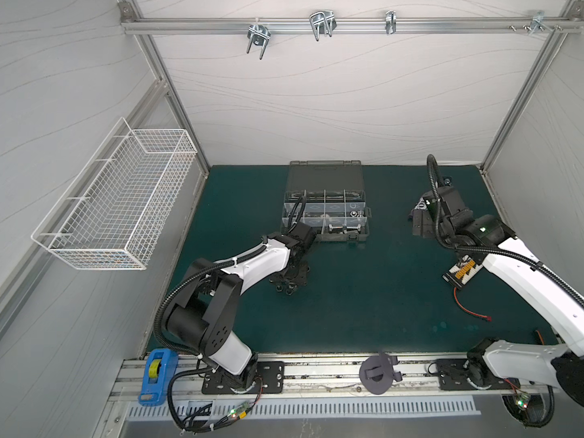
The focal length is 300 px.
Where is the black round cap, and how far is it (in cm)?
(377, 373), 74.0 cm
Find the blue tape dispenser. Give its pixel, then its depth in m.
(160, 367), 0.728 m
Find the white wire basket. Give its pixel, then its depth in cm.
(113, 217), 69.5 cm
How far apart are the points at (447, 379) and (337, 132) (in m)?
0.856
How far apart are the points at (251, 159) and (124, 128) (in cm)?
51.4
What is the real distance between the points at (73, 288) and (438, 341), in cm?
89.0
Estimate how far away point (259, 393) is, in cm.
72.4
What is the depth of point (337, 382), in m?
0.745
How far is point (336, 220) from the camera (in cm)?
103.9
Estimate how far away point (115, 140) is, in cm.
74.9
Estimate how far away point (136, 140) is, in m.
0.795
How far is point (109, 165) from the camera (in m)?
0.697
